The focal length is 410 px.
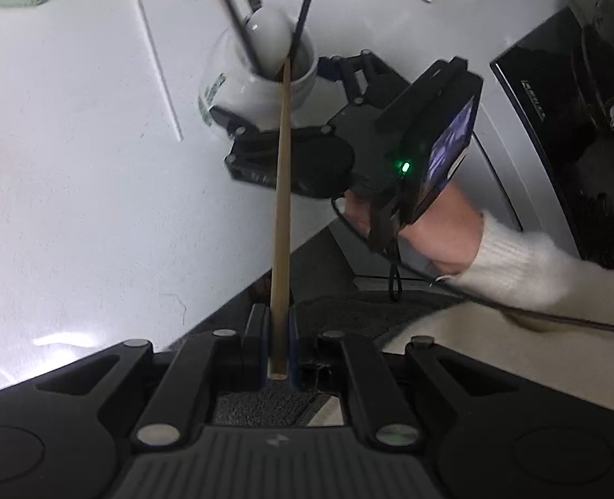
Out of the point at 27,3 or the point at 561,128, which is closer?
the point at 27,3

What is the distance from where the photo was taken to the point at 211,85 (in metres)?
0.31

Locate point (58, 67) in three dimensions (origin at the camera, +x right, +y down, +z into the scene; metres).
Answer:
(-0.243, -0.177, 0.319)

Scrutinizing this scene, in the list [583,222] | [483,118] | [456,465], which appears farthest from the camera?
[583,222]

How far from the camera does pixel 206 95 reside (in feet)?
1.06

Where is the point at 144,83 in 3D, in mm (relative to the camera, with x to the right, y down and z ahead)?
(-157, -161, 353)

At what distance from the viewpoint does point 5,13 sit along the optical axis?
0.948ft

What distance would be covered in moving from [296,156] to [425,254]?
0.12 m

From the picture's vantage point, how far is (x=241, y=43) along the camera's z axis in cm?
25.4

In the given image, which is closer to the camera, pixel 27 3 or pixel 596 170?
pixel 27 3

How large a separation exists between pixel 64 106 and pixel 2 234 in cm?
13.7

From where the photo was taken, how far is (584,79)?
54.4 centimetres

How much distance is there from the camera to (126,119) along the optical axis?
0.35 meters

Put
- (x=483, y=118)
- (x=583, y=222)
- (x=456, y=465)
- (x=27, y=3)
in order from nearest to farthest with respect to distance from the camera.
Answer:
(x=456, y=465), (x=27, y=3), (x=483, y=118), (x=583, y=222)

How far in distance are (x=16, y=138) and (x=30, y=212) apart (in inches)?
2.91

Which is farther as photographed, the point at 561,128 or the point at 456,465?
the point at 561,128

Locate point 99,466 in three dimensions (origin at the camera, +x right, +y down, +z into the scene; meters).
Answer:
(-0.030, 0.033, 0.049)

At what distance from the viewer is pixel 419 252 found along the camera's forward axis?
304 mm

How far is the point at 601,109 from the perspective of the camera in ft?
1.76

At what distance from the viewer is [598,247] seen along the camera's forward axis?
0.61 m

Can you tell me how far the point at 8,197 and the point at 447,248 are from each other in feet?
1.25

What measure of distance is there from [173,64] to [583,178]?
0.67 metres

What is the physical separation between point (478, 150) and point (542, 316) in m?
0.36
